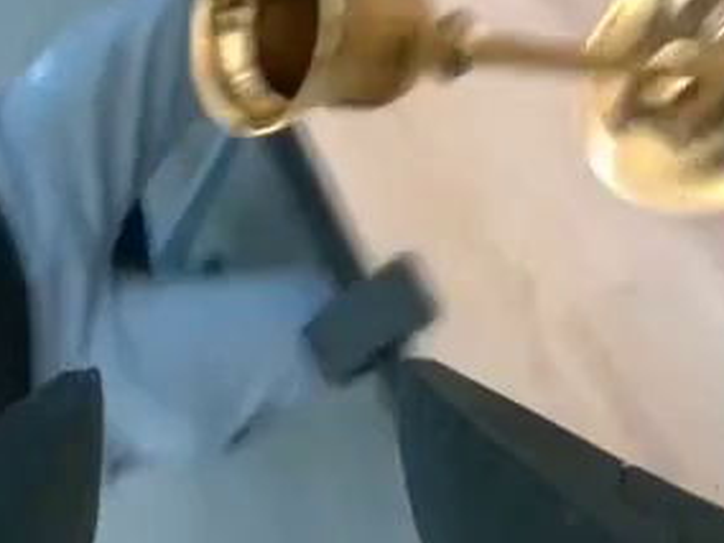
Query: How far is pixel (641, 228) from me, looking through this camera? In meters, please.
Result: about 0.254m
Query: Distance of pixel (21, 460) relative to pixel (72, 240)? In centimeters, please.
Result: about 81.6cm
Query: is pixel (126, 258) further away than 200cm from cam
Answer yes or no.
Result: no
